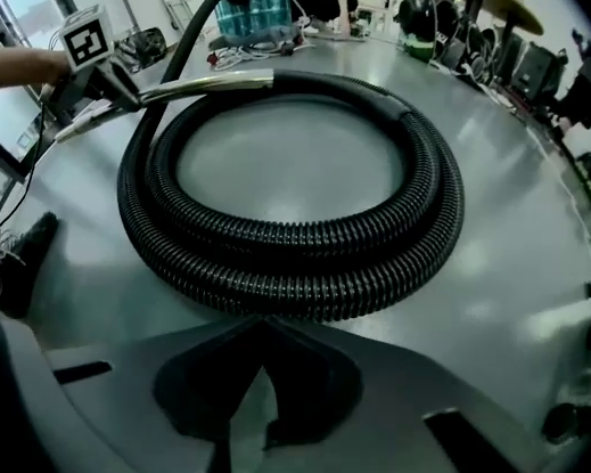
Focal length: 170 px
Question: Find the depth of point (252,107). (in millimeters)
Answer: Roughly 252 millimeters

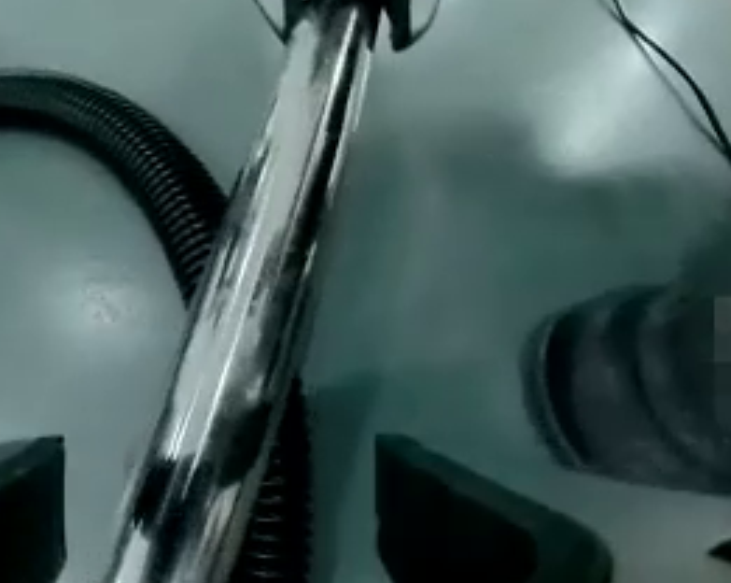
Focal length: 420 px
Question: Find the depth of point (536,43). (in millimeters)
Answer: Roughly 302 millimeters

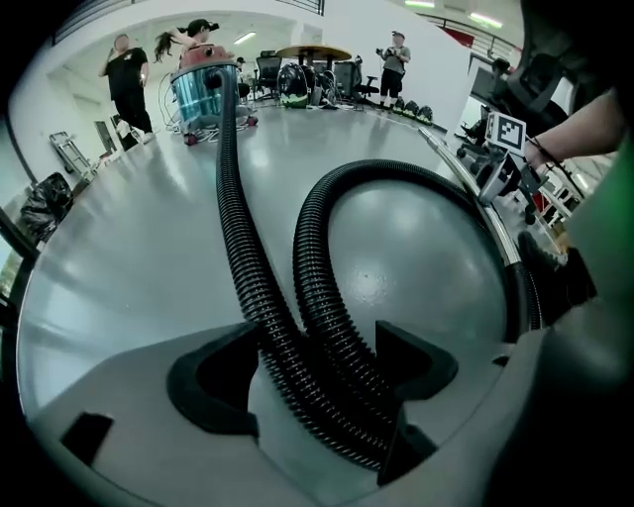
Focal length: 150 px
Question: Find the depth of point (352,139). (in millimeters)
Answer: Roughly 484 millimeters

